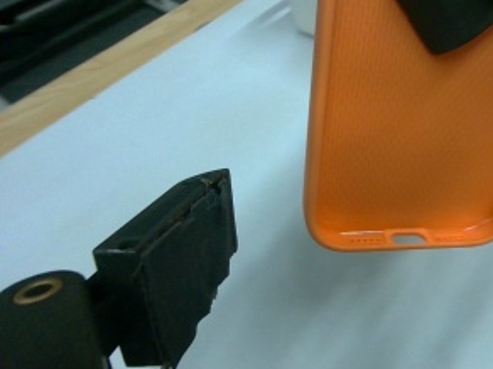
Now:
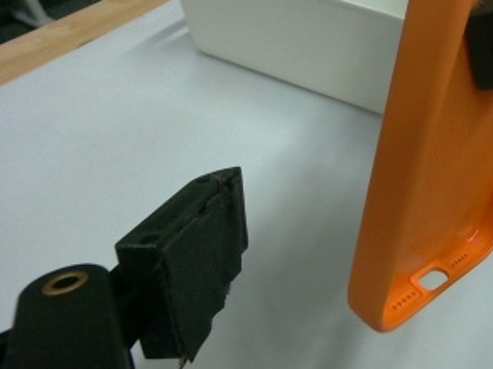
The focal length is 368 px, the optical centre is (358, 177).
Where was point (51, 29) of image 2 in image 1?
[175, 14]
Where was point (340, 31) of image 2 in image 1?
hidden
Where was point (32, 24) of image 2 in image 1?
[160, 8]
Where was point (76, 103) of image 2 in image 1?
[194, 83]
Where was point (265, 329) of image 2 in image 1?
[354, 314]
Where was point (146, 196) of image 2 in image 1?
[249, 173]
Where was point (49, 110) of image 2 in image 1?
[173, 90]
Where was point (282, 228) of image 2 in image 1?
hidden
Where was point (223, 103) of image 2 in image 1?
hidden
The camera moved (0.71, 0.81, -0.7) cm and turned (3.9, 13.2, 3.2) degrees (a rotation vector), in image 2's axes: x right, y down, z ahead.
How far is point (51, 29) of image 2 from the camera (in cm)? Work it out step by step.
Same point in image 1: (175, 14)
Lens distortion: small
Corrected for the turn = (175, 14) rotated by (-3.9, -13.2, -3.2) degrees = (51, 34)
Disparity in y = 34 - 29 = 5 px, too small to triangulate
Depth: about 40.3 cm
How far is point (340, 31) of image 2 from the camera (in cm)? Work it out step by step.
Same point in image 1: hidden, so can't triangulate
Depth: about 27.8 cm
